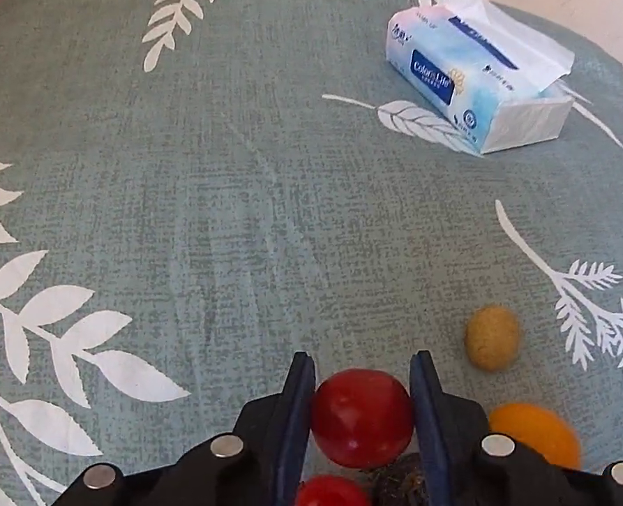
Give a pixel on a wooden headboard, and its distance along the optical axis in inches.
Not in frame
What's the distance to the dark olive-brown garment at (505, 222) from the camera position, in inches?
Not in the image
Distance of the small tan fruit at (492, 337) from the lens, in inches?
6.4 in
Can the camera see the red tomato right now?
Yes
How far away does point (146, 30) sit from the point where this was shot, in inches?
11.6 in
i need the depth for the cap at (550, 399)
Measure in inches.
Not in the image
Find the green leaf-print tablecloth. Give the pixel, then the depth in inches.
(156, 212), 8.0 in
